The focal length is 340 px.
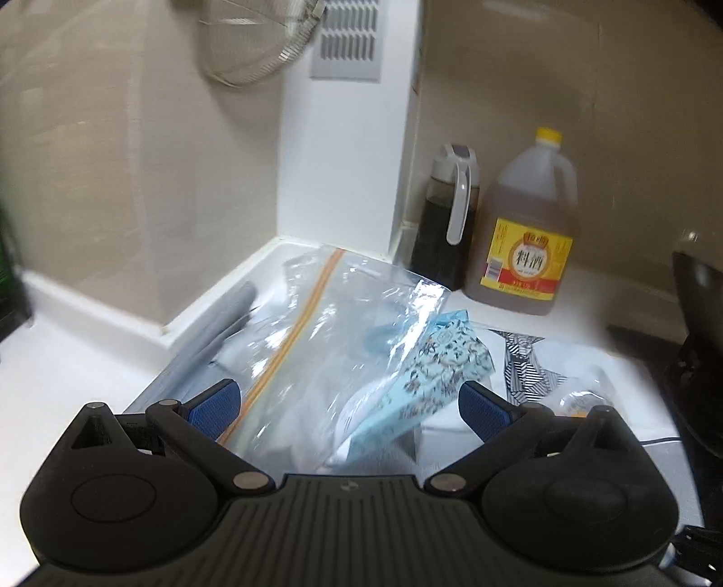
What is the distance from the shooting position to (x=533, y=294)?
16.81 inches

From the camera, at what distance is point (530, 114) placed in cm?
40.1

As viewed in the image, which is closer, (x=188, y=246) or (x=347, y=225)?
(x=188, y=246)

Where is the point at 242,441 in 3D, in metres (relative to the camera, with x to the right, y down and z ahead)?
(-0.082, 0.100, 0.221)

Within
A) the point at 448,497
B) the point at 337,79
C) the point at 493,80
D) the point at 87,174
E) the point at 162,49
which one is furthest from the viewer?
the point at 493,80

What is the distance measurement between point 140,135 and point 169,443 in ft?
0.685

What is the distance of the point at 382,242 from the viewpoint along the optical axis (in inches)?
16.41

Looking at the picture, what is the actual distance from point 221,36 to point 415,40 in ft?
0.697

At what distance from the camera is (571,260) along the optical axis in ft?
1.620

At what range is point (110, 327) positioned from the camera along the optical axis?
0.862 feet

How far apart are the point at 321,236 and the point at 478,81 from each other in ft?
1.109

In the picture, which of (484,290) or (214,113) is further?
(484,290)

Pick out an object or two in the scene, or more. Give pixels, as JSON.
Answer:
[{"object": "zip bag", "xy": [326, 325]}, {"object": "box", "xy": [434, 375]}]

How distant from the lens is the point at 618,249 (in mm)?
460

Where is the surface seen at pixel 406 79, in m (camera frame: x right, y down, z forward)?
(0.057, -0.248, 0.306)

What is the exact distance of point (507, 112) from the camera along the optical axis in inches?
16.12

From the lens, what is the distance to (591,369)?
31.1cm

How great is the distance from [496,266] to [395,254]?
0.141 m
